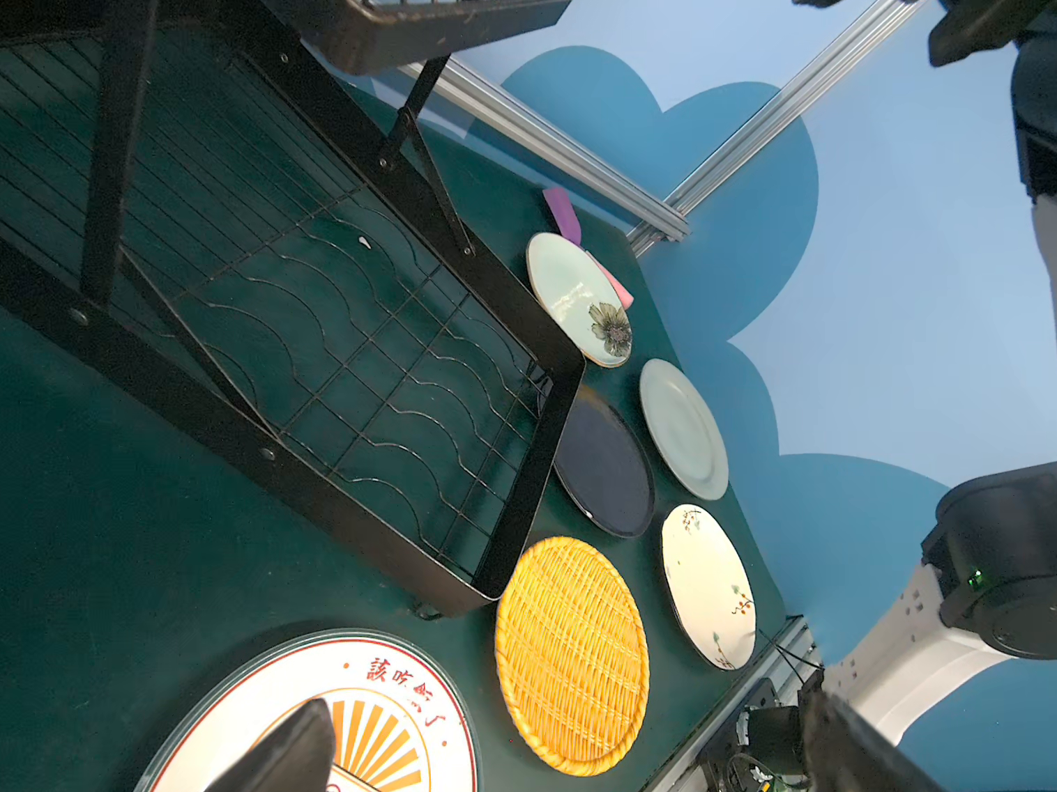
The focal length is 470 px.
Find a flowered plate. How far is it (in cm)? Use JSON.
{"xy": [573, 288], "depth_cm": 65.2}
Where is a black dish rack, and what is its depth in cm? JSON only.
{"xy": [289, 306], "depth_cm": 34.4}
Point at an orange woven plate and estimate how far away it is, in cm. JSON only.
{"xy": [573, 657], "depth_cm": 40.9}
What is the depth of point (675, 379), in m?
0.767
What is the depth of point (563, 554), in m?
0.433
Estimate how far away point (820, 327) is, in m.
0.773
